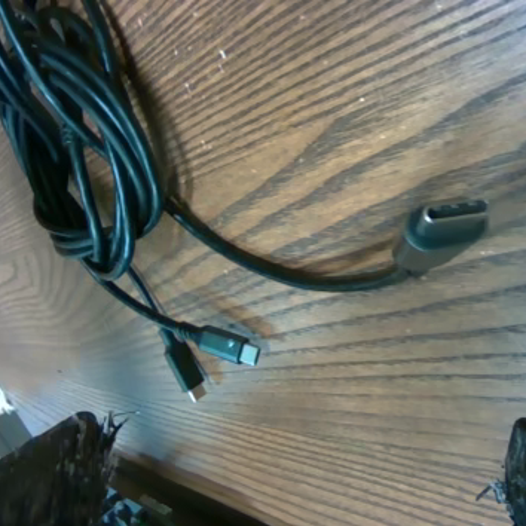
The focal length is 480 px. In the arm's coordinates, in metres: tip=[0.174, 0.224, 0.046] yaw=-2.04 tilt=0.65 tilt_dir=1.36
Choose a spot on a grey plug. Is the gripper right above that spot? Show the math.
Grey plug: at (446, 225)
Going straight down, the gripper lands at: (439, 298)
Offset right in the picture ≈ 0.003 m
Offset up in the picture ≈ 0.030 m
Picture right, in the arm's axes = (cos(yaw), sin(yaw)) = (cos(-2.04), sin(-2.04)) = (-0.452, -0.892)
Picture up, in the arm's axes = (-sin(yaw), cos(yaw)) = (0.892, -0.452)
Move = offset right · picture right + offset up · picture up = 0.003 · (-0.452, -0.892) + 0.030 · (0.892, -0.452) = (0.025, -0.016) m
New position = tip + move = (0.174, 0.224) + (0.025, -0.016) = (0.199, 0.208) m
Length of the move = √(0.025² + (-0.016)²) = 0.030 m
Lined up (within 0.02 m)? 0.030 ≥ 0.02, so no
